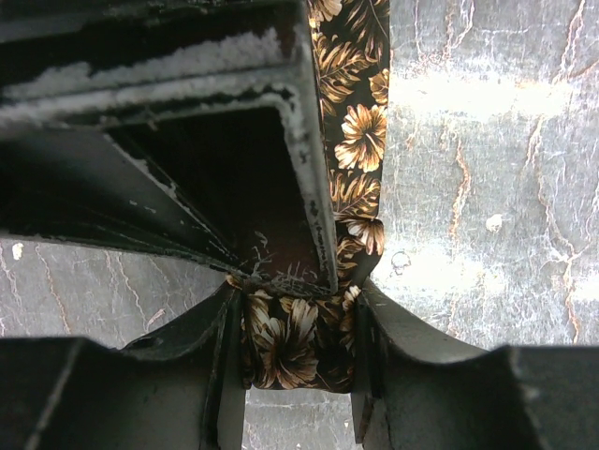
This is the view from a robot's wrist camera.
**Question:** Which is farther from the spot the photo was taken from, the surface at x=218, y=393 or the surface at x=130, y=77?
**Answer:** Farther: the surface at x=218, y=393

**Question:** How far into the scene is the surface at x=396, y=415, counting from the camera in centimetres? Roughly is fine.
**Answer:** Approximately 6 cm.

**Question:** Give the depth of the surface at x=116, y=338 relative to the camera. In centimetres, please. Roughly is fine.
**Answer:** About 17 cm.

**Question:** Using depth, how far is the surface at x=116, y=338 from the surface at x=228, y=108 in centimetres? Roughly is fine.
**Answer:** ~16 cm

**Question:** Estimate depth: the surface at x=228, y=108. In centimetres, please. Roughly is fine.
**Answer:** 5 cm.

